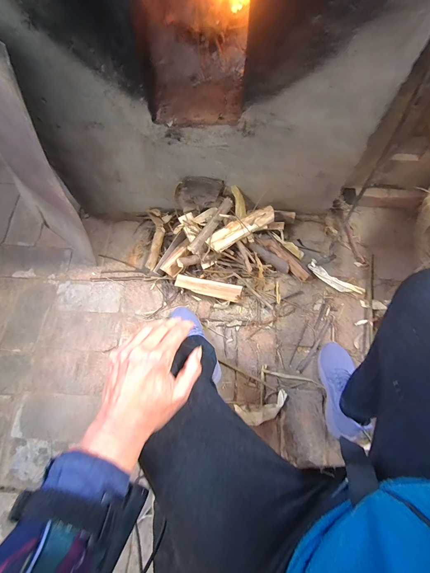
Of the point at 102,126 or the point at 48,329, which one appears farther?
the point at 48,329

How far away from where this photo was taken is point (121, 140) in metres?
0.690

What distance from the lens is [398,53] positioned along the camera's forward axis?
1.650ft

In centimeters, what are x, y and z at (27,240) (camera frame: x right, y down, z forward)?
(-64.9, -16.1, 94.4)

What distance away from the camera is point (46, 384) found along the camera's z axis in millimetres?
755

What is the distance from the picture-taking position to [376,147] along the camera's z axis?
0.773 meters

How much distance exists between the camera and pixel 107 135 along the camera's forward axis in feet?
2.231

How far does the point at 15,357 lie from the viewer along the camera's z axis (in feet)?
2.605

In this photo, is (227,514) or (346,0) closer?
(227,514)

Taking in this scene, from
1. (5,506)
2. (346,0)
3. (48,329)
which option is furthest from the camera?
(48,329)

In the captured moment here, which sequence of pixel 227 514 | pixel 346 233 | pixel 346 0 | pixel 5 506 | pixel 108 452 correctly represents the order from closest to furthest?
pixel 108 452 → pixel 227 514 → pixel 346 0 → pixel 5 506 → pixel 346 233

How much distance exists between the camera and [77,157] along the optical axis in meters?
0.748

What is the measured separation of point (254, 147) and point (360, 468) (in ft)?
2.225

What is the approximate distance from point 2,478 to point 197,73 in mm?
1140

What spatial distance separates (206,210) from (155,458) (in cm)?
69.9

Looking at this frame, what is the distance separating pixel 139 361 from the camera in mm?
273

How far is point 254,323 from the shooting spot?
81.2 cm

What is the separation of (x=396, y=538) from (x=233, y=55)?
0.935 m

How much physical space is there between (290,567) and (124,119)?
82.4 centimetres

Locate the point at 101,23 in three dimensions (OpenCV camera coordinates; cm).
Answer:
(-19.4, -45.0, 46.6)

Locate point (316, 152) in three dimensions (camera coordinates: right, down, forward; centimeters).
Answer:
(25.5, -33.8, 68.6)

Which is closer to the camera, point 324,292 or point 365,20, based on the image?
point 365,20

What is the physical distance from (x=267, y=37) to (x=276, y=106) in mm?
125
